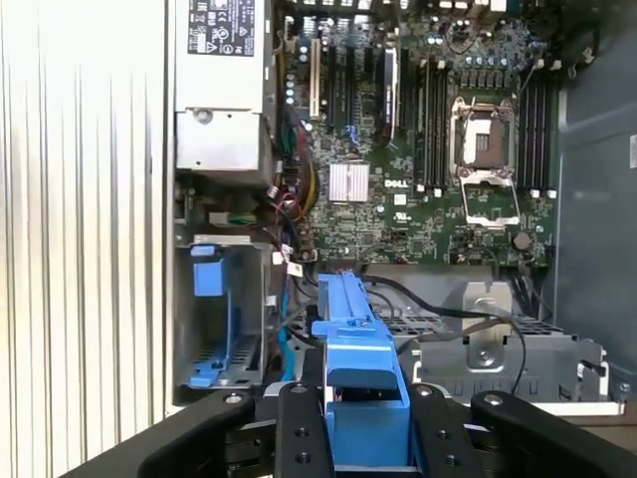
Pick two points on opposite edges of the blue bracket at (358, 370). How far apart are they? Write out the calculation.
Actual size ≈ 2.1 cm
Opposite edges: (325, 376), (399, 364)
Size in the image = √((399 - 325)² + (376 - 364)²) = 75 px
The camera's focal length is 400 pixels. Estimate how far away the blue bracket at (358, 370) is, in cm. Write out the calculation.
Depth = focal length × actual size / size in the image = 400 × 2.1 / 75 = 11.2 cm
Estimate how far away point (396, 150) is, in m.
0.457
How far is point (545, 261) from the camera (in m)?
0.469
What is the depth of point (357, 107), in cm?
45.4
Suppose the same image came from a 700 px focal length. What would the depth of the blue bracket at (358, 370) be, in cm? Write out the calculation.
Depth = focal length × actual size / size in the image = 700 × 2.1 / 75 = 19.6 cm
